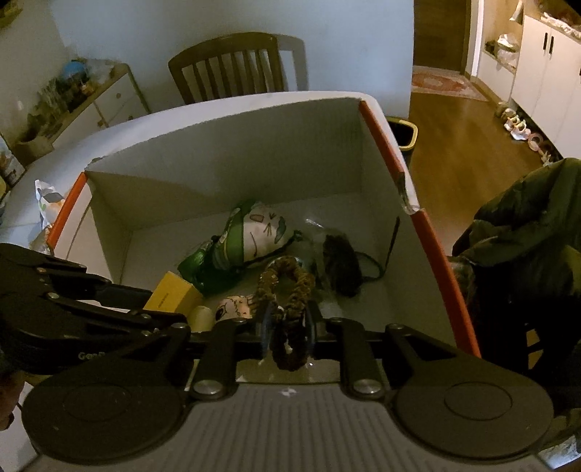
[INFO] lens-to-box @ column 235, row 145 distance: 22.5 centimetres
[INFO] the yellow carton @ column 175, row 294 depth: 20.5 centimetres
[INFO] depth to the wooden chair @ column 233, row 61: 90.3 centimetres
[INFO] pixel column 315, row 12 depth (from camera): 76.5 centimetres
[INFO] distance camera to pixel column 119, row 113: 95.7 centimetres
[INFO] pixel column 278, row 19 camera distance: 80.5 centimetres
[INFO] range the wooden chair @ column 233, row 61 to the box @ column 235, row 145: 95.1 centimetres
